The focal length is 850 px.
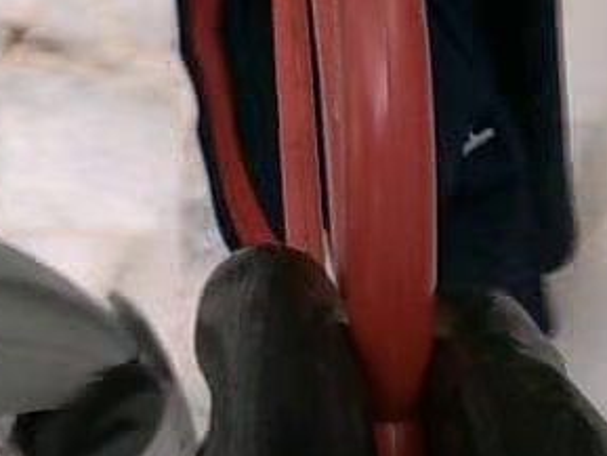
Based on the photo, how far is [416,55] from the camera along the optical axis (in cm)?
7.6

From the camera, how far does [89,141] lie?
0.900 metres

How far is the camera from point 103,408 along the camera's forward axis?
1.201 feet

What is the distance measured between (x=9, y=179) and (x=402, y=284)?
888 millimetres

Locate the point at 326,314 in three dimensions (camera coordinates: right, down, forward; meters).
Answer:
(0.002, 0.008, 0.077)

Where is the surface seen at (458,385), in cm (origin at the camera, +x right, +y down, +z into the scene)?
(1.3, 1.3, 7.1)

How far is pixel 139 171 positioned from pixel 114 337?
0.522 metres

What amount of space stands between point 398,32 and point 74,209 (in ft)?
2.722

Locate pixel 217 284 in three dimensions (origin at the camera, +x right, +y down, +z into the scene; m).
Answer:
(-0.009, 0.006, 0.085)

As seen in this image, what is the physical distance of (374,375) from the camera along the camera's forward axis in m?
0.077

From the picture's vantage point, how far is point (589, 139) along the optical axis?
0.800 metres

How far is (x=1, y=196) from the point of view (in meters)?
0.895

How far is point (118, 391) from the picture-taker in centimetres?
37.2

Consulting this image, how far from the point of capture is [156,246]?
83.2 centimetres

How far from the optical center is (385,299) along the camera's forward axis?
0.251 feet
